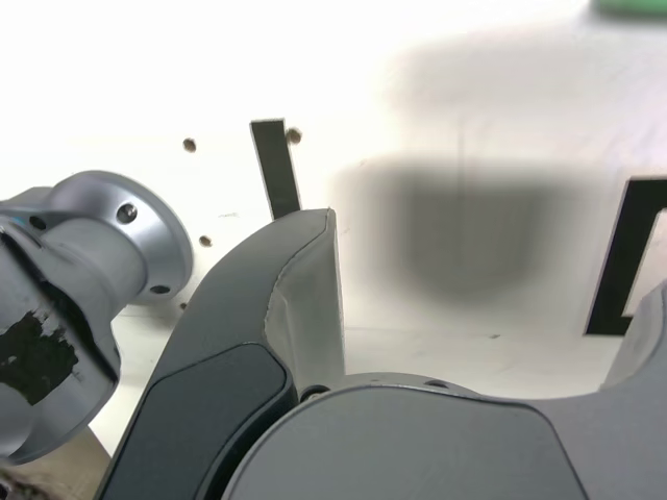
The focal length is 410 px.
(1) Please tell me the depth of the spot at pixel (281, 24) as seen from the camera.
(A) 27.1 cm
(B) 19.2 cm
(C) 13.6 cm
Solution: B
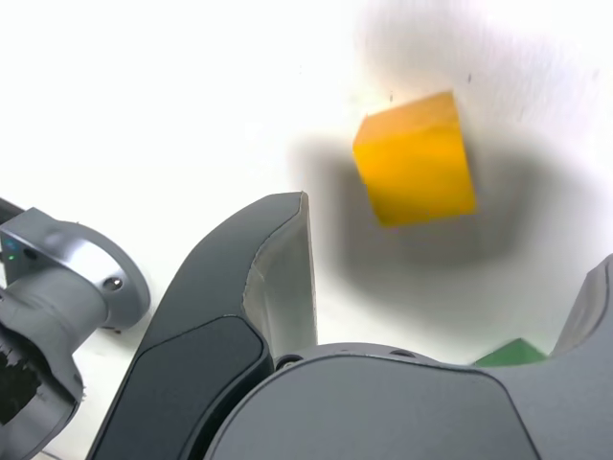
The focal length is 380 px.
(2) Please tell me the depth of the spot at pixel (122, 216) as seen from the camera.
(A) 16.1 cm
(B) 42.7 cm
(C) 26.2 cm
Solution: C
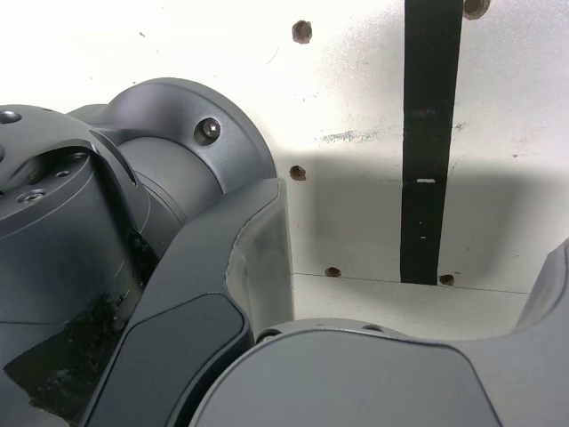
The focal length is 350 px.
(3) Please tell me the depth of the spot at pixel (412, 310) as seen from the camera.
(A) 10.2 cm
(B) 21.5 cm
Solution: B
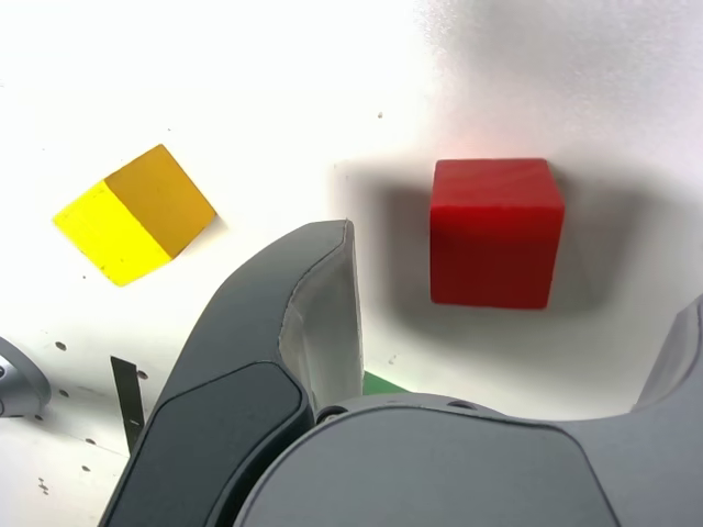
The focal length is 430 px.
(4) Please tell me the depth of the spot at pixel (586, 354) as seen from the camera.
(A) 2.8 cm
(B) 5.4 cm
(C) 20.3 cm
(D) 10.5 cm
Solution: C
